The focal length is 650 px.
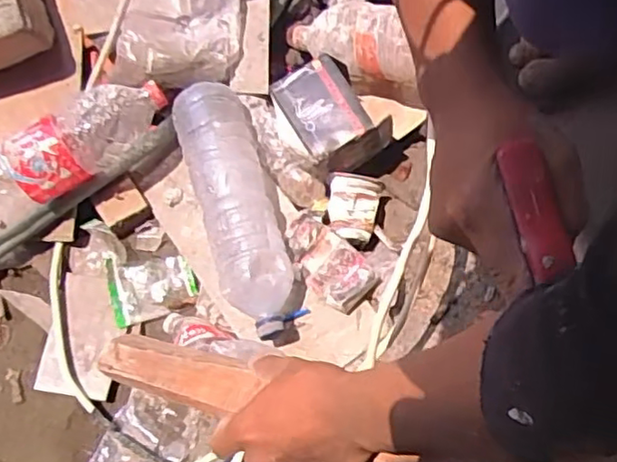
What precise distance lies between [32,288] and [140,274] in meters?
0.137

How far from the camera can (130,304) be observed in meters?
0.814

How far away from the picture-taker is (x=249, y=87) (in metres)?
0.849

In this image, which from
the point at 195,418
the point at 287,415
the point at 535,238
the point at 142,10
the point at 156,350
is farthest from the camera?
the point at 142,10

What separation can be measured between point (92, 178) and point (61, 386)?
250 millimetres

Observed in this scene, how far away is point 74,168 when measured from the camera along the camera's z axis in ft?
2.541

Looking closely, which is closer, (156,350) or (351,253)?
(156,350)

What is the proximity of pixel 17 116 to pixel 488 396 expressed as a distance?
0.766 metres

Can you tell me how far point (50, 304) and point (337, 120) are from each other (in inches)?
16.49

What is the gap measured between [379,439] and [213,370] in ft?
0.669

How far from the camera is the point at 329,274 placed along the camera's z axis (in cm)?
76.9

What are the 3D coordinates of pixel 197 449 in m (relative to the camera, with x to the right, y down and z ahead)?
(-0.128, 0.252, 0.738)

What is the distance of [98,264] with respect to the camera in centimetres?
85.5

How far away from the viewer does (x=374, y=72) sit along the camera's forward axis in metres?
0.821

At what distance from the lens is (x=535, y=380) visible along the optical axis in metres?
0.241

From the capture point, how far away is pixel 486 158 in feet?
1.171

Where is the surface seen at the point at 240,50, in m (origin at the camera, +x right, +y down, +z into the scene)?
(-0.084, -0.227, 0.845)

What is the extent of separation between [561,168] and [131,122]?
57.0 cm

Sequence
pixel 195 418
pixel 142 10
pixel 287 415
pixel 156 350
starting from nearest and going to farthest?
pixel 287 415
pixel 156 350
pixel 195 418
pixel 142 10

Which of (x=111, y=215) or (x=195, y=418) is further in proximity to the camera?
(x=111, y=215)

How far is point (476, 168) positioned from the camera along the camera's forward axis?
35.9cm

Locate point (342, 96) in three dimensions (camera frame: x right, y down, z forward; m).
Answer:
(0.040, -0.156, 0.770)

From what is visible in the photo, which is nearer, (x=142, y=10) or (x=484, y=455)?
(x=484, y=455)
